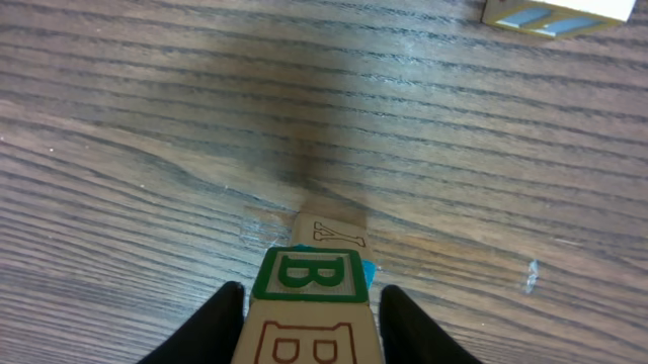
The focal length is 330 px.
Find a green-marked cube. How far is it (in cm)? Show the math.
Pixel: (305, 273)
Endpoints: (259, 272), (363, 276)
Span in pixels = √((363 - 259)² + (276 - 272)²) = 104 px
True span ≈ 2.8 cm
Depth = focal length · true span / span in pixels = 330 · 2.8 / 104 = 8.9 cm
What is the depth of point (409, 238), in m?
0.140
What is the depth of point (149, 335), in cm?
15.3
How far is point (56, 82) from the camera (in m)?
0.124
